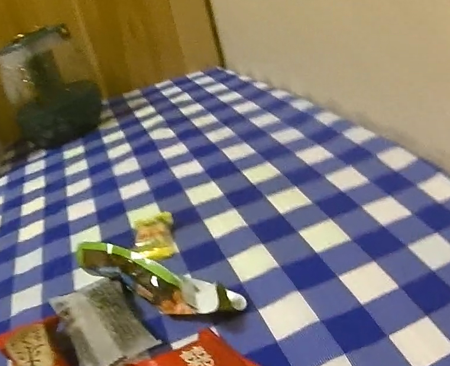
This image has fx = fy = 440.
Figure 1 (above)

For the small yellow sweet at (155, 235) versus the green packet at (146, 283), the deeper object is the small yellow sweet.
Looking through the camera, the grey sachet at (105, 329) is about 9 inches away.
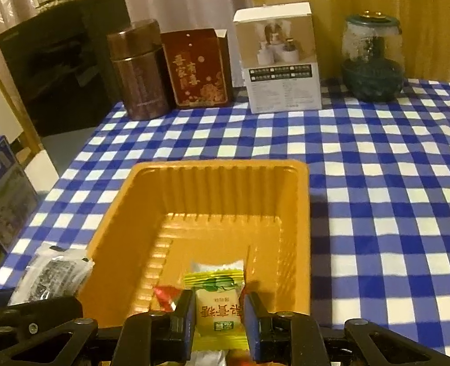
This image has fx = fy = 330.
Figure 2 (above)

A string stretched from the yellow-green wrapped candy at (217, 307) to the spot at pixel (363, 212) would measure 12 inches.
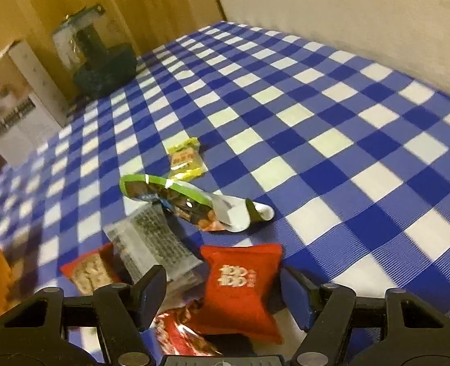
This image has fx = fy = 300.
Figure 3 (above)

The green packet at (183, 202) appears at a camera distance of 8 inches.
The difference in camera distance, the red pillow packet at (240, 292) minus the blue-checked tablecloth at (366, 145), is -3 inches.
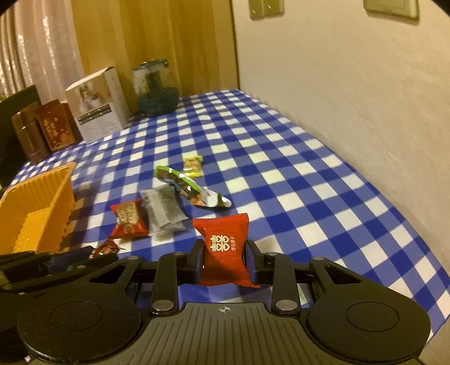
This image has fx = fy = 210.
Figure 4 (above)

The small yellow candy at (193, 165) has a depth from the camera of 13 inches.
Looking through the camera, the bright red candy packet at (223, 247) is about 5 inches away.
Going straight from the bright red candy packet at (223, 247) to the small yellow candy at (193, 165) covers 8 inches.
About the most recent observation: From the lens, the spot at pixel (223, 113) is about 20 inches away.
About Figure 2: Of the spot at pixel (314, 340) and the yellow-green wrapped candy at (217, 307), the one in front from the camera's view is the spot at pixel (314, 340).
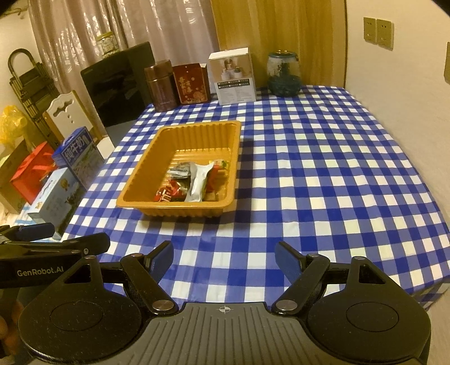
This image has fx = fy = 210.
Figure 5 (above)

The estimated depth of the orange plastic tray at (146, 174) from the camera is 17 inches.
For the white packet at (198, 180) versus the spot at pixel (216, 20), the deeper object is the spot at pixel (216, 20).
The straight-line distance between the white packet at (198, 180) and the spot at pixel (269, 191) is 6 inches.
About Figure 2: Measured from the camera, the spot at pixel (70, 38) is 30 inches away.
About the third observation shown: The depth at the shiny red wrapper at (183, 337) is 6 inches.
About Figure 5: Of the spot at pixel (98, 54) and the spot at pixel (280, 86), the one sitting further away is the spot at pixel (98, 54).
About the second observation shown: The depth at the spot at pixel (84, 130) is 37 inches.
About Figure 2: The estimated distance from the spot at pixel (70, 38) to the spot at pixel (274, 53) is 22 inches.
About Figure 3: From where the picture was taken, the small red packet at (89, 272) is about 7 inches away.
